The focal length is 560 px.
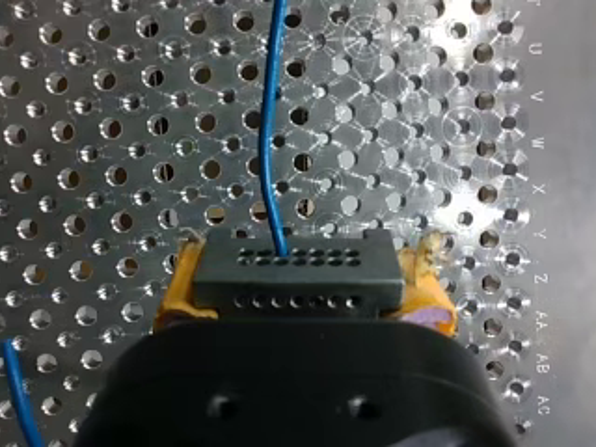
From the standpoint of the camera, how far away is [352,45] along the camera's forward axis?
9.23 inches

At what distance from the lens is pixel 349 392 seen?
0.244 feet

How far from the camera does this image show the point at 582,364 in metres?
0.256

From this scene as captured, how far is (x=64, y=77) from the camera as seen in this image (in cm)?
23.4

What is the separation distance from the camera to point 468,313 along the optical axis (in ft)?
0.828

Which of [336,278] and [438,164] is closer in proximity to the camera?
[336,278]

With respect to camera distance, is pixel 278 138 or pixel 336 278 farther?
pixel 278 138

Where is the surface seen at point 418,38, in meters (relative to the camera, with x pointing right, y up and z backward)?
(0.050, 0.078, -0.235)

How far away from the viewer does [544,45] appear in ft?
0.782

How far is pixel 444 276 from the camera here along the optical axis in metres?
0.249

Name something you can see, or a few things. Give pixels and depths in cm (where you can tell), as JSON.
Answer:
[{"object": "blue cable", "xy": [269, 131]}, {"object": "black connector", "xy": [291, 270], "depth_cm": 11.4}, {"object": "tabletop", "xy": [13, 140], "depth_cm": 23.6}]

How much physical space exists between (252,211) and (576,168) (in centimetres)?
14.3

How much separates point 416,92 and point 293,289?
0.504ft

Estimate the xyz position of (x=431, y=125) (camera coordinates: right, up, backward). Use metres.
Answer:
(0.057, 0.042, -0.241)

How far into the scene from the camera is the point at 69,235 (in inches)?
9.51

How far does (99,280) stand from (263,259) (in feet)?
0.494
